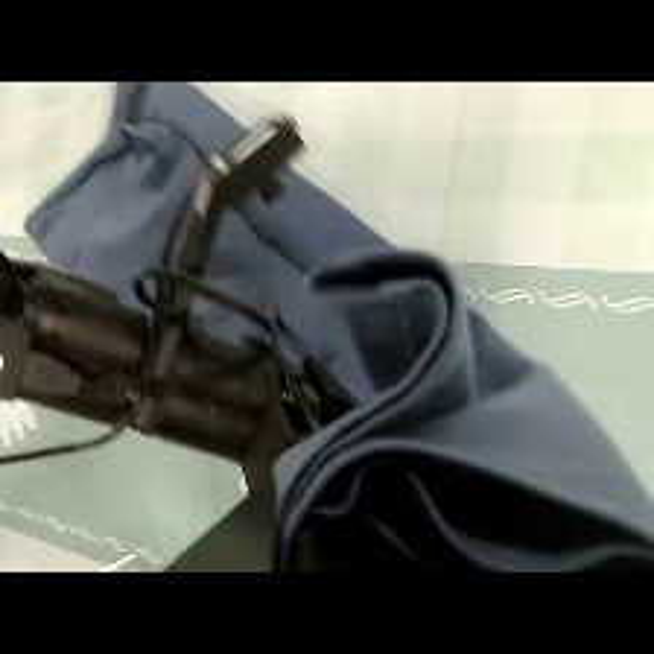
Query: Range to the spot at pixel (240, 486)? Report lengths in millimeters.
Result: Somewhere near 502 mm.
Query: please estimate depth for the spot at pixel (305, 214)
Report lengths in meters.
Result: 0.47 m.
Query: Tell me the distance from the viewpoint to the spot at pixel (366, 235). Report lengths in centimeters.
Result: It's roughly 46 cm from the lens.
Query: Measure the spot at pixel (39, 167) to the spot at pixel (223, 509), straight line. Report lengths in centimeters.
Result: About 36 cm apart.
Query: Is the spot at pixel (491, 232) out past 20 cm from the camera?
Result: Yes.
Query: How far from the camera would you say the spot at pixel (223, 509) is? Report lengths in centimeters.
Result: The depth is 51 cm.
